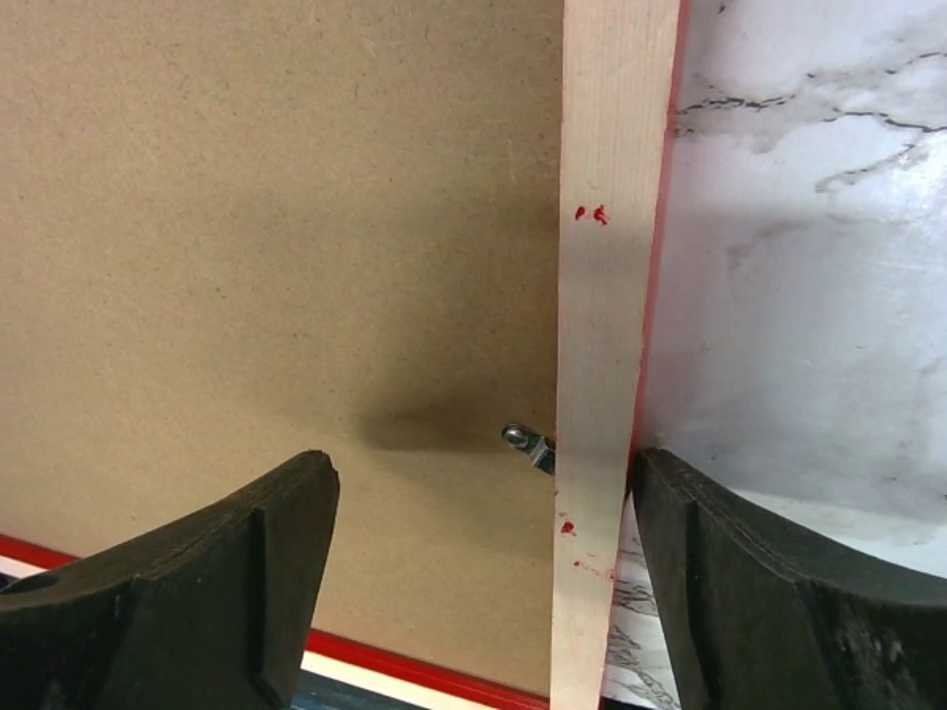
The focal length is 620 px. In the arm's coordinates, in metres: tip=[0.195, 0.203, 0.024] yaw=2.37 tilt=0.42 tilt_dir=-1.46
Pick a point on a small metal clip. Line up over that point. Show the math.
Small metal clip: pixel (522, 438)
Spot straight below the gripper: (497, 442)
Offset right in the image ≈ 0.006 m
Offset up in the image ≈ 0.003 m
Image right, in the arm's axes = (cos(yaw), sin(yaw)) = (cos(2.37), sin(2.37)) = (-0.717, 0.697)
Image up, in the arm's axes = (-sin(yaw), cos(yaw)) = (-0.697, -0.717)
Move = offset right × image right + offset up × image up = 0.006 × (-0.717, 0.697) + 0.003 × (-0.697, -0.717) = (-0.006, 0.002) m
Goal = tip + move = (0.195, 0.203) + (-0.006, 0.002) = (0.189, 0.205) m
Length of the move = √((-0.006)² + 0.002²) = 0.006 m
Lined up before the move (within 0.02 m)? 0.006 < 0.02, so yes
